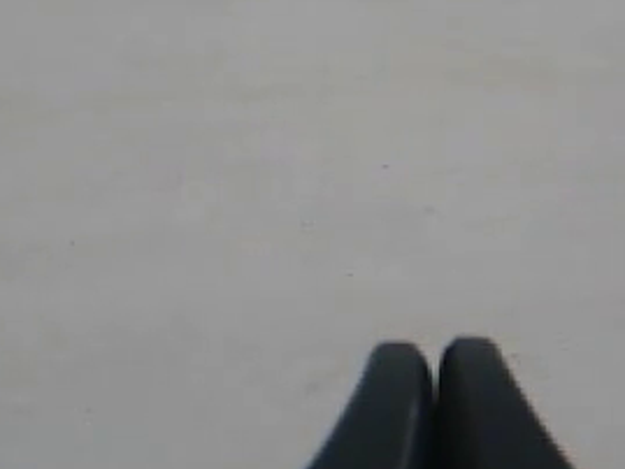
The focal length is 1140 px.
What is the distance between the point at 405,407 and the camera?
10.1 cm

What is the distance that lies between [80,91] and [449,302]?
7.91 inches

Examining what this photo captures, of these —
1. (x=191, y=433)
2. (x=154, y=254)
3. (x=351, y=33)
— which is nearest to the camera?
(x=191, y=433)

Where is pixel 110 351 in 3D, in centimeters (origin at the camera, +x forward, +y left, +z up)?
(36.5, 6.1, -3.5)

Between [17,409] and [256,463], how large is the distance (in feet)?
0.249

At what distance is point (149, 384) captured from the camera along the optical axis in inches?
13.83

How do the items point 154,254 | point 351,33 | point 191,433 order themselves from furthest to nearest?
1. point 351,33
2. point 154,254
3. point 191,433

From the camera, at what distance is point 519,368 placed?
0.336 meters

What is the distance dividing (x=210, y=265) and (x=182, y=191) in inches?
1.73

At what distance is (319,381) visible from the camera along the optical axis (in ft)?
1.125

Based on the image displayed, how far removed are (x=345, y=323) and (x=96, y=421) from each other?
0.077 meters

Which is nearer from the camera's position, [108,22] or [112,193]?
[112,193]

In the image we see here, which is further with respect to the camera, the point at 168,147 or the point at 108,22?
the point at 108,22

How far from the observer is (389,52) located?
47.7 cm

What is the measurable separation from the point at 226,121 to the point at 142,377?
5.20 inches

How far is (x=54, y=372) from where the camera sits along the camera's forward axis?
36.1 centimetres

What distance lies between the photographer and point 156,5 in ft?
1.747

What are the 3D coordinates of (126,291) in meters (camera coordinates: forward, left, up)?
(0.384, 0.059, -0.018)

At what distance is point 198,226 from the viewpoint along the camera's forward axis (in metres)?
0.405

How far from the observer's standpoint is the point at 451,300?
1.184 ft

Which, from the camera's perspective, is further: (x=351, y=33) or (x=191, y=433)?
(x=351, y=33)

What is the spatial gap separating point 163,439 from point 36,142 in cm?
16.8

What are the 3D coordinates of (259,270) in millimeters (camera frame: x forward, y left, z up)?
(384, 17, -12)
